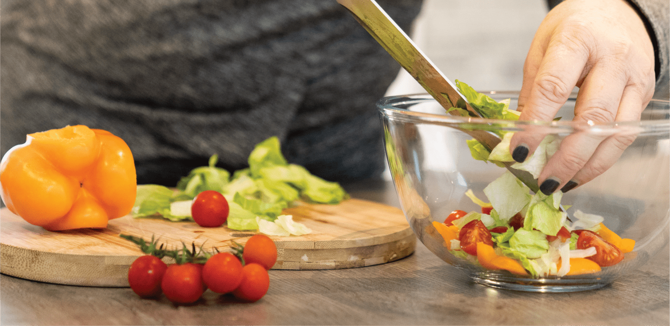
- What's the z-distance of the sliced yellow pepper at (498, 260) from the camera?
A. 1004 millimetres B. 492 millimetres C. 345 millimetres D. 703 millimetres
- B.
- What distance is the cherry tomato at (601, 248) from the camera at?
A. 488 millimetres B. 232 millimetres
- A.
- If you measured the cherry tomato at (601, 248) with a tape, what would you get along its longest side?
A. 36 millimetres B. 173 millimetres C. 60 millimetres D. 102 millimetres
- A.
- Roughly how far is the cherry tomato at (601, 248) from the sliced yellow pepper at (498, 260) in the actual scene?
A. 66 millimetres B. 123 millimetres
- A.
